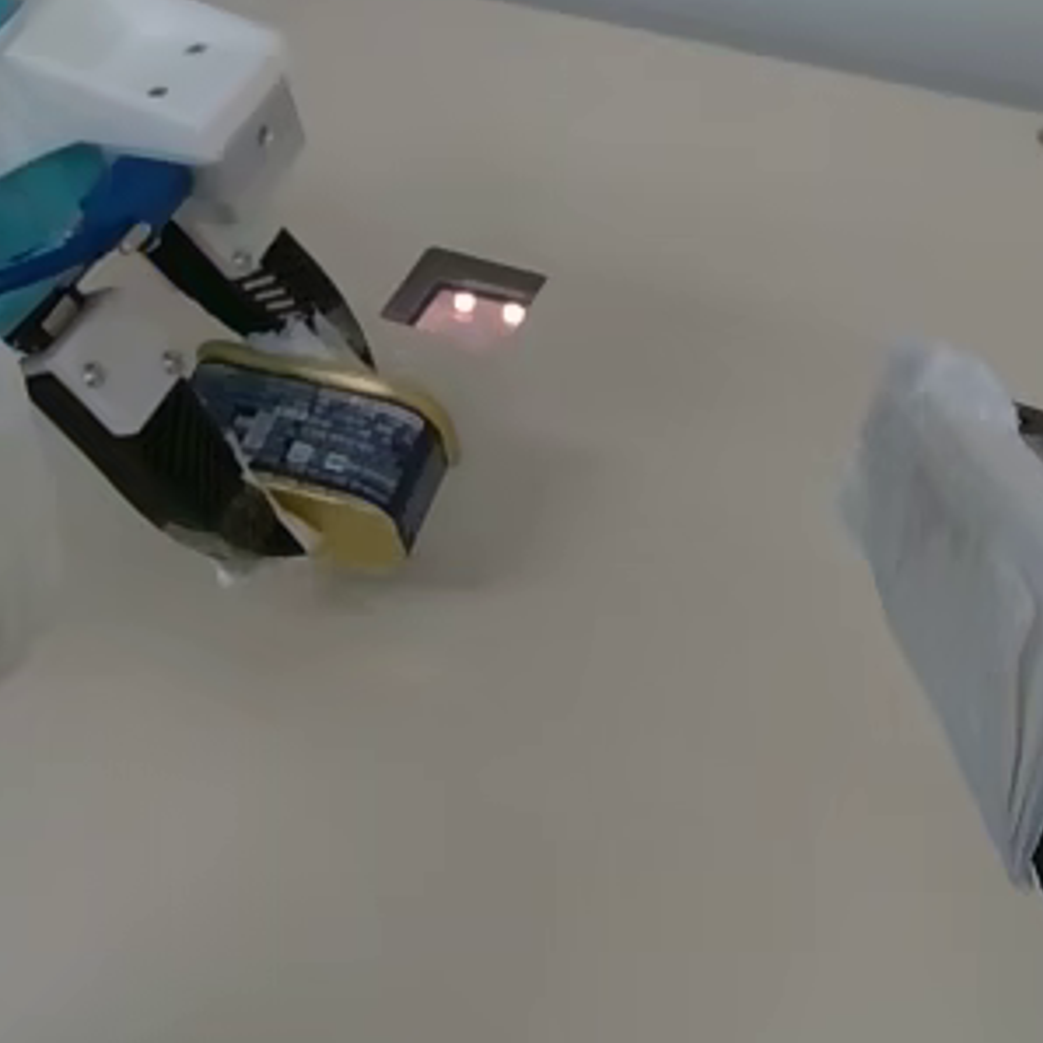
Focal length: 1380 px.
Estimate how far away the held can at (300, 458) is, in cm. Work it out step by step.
Real size: about 5.4 cm
Endpoints: (276, 511), (346, 363)
Apparent size = sqrt((346 - 276)^2 + (511 - 363)^2) = 164 px
Distance from the camera = focal length * real size / apparent size = 1380 * 5.4 / 164 = 45.4 cm
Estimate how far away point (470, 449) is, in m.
0.572
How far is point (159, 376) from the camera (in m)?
0.408
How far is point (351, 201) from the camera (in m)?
0.679
